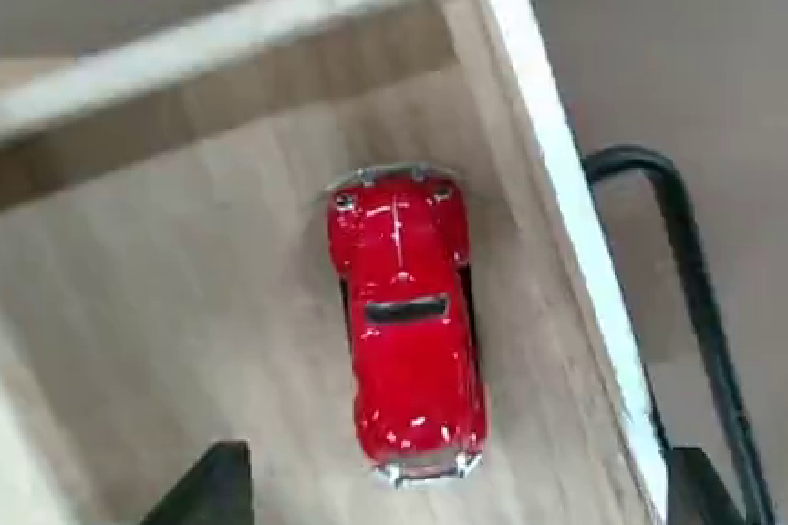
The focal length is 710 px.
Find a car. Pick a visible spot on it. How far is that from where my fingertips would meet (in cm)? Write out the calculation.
Where the fingertips would meet: at (463, 456), depth ≈ 15.6 cm
Car: at (398, 234), depth ≈ 22.1 cm
Forward = object depth - fingertip depth = 22.1 - 15.6 = 6.5 cm
Right of the fingertips ≈ -2.4 cm
Down from the fingertips ≈ -4.8 cm
Total distance = √(forward² + right² + down²) = √(6.5² + (-2.4)² + (-4.8)²) = 8.4 cm
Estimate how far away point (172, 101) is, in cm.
21.2
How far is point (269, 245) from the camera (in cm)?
22.9
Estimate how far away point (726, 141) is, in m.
0.376
